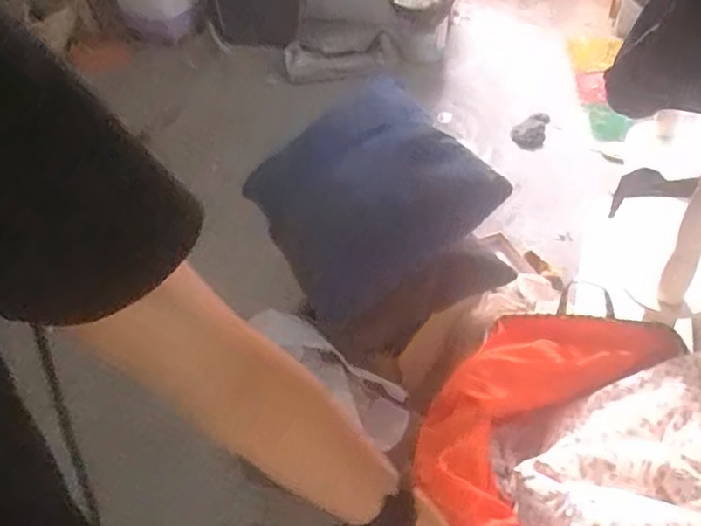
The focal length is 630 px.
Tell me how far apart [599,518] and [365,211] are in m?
0.89

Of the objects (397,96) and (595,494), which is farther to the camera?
(397,96)

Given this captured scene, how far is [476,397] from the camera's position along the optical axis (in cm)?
130.1

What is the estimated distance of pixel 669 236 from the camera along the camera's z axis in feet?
5.24

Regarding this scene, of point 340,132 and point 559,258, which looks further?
point 559,258

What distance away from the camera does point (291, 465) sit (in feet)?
1.56

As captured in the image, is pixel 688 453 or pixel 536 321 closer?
pixel 688 453

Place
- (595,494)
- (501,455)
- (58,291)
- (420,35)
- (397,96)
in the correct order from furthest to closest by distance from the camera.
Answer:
(420,35)
(397,96)
(501,455)
(595,494)
(58,291)

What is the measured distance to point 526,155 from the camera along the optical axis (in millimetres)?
2280

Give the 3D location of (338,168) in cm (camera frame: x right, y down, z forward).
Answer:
(-3.1, -24.6, 162.6)

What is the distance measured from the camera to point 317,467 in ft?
1.55

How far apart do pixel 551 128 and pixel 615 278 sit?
772mm

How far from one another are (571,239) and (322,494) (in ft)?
5.40

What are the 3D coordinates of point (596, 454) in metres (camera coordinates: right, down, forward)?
(0.422, 0.328, 1.065)

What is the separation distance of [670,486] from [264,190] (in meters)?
1.18

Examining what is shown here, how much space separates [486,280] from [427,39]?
4.896ft

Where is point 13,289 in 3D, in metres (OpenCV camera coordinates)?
(-0.169, 0.013, 0.316)

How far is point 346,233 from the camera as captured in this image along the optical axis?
162.0 centimetres

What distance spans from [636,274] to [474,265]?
0.61 meters

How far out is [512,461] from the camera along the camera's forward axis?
4.306 ft

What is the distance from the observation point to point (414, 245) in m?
1.53

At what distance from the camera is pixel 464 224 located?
1438 millimetres

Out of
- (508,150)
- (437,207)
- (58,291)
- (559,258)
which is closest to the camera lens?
(58,291)
